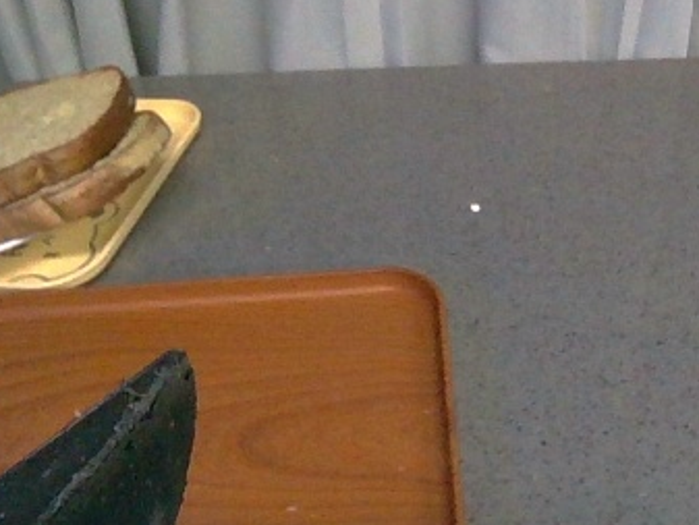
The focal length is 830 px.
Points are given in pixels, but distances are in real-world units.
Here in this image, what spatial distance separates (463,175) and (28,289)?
0.281m

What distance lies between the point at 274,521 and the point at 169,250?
8.61 inches

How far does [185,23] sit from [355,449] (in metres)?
0.453

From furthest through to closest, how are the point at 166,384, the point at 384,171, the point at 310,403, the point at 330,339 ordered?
the point at 384,171
the point at 330,339
the point at 310,403
the point at 166,384

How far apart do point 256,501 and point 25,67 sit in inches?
20.37

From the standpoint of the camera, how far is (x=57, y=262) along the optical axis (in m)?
0.531

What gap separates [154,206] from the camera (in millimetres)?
576

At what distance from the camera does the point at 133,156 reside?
50.6 centimetres

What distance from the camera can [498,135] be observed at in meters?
0.610

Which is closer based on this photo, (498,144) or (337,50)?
(498,144)

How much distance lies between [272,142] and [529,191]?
7.93 inches

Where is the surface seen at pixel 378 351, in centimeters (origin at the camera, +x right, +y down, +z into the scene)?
(1.6, 4.6, 44.1)

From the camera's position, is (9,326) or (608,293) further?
(9,326)

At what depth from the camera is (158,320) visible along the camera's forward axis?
481 mm

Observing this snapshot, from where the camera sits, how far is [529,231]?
0.511m

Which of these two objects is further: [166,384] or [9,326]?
[9,326]

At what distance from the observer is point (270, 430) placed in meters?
0.408

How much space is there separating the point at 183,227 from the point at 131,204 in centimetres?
4.3

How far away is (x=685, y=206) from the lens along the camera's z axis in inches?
20.32

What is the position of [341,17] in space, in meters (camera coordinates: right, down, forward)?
(-0.007, -0.204, 0.682)

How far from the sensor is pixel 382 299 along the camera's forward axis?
1.556ft

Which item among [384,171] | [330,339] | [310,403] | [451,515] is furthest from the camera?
[384,171]

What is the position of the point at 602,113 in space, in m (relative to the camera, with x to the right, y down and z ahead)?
(0.199, -0.117, 0.624)
